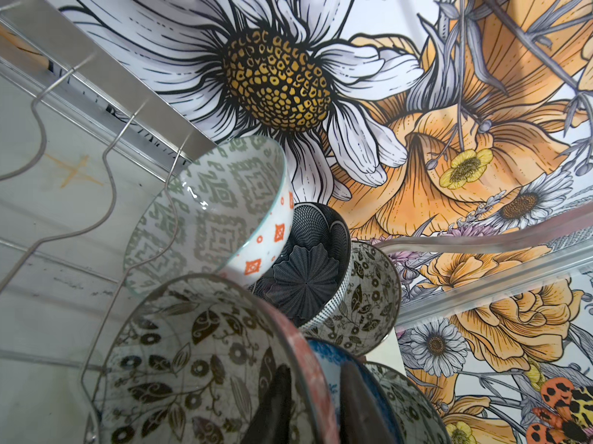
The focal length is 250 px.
Of the dark petal bowl at [305, 276] and the blue bowl at [328, 359], which would the gripper's fingertips have to travel farther to reach? The dark petal bowl.
Can you tell me whether the grey-patterned bowl at [213, 215] or the black-and-white floral bowl at [367, 303] is farther from the gripper's fingertips? The black-and-white floral bowl.
